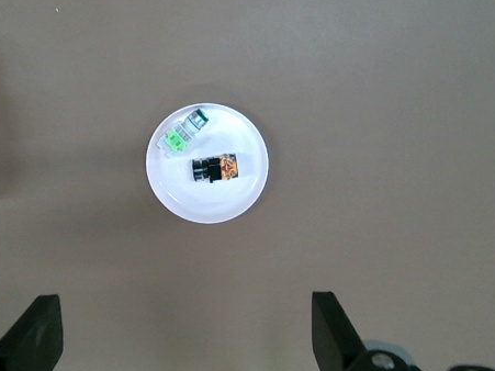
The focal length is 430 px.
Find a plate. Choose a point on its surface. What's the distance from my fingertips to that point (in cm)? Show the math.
Where the fingertips would meet: pixel (186, 301), depth ≈ 16.4 cm
Plate: pixel (203, 202), depth ≈ 66.5 cm
Forward = object depth - fingertip depth = 66.5 - 16.4 = 50.1 cm
Right of the fingertips ≈ -0.6 cm
Down from the fingertips ≈ 2.7 cm
Straight-line distance = √(forward² + right² + down²) = √(50.1² + (-0.6)² + 2.7²) = 50.2 cm
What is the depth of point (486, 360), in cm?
68.5
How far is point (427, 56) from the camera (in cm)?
61.3
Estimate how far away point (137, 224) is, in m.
0.681
